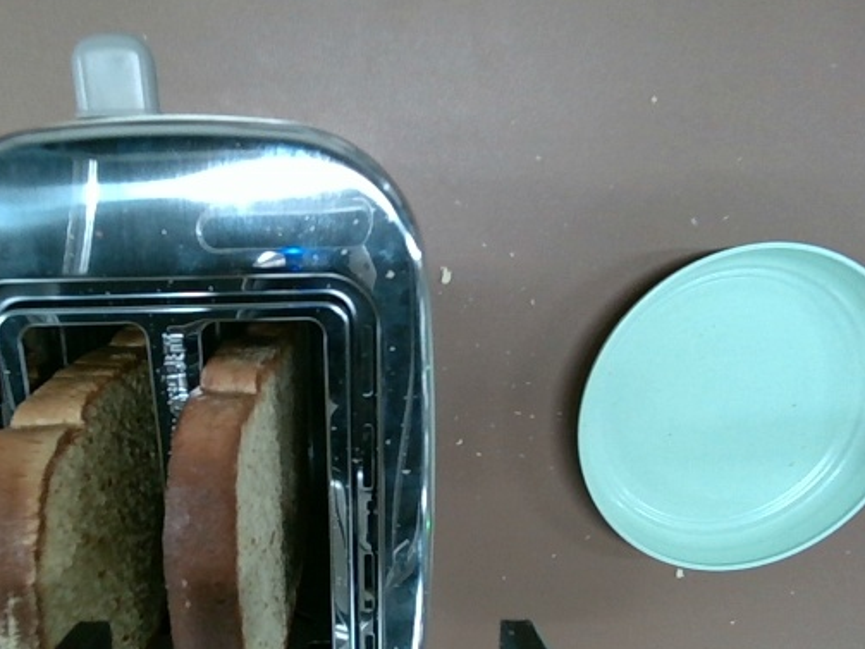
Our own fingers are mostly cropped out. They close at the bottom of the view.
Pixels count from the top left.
Q1. From the jaws, how far left or right is the slice @ 238,441?
A1. 18 millimetres left

Q2. Is the pale green plate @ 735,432 leftward or rightward of the gripper?
A2. right

Q3. Please give the horizontal and the vertical move that line up the jaws with the toaster.
A3. 36 millimetres left and 103 millimetres up

Q4. Is the pale green plate beyond where the jaws end up after a 400 millimetres advance along their pointing direction? Answer yes or no.
A4. no

